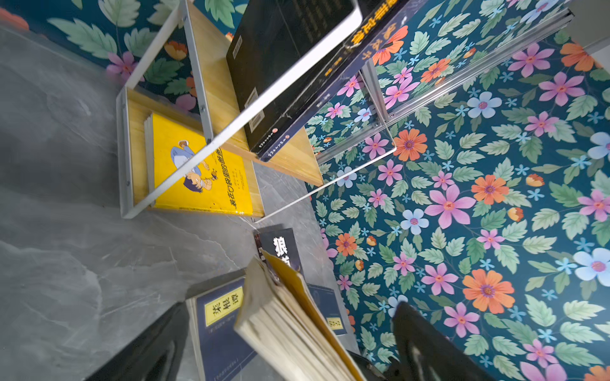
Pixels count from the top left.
> In the camera's view, would moving the gripper a little to the right bring it sideways nearer to the yellow title label at (227, 303)?
no
> After a vertical cut through the gripper's center, which piece, left or right, should I keep to hold on to the yellow book at (213, 188)?
left
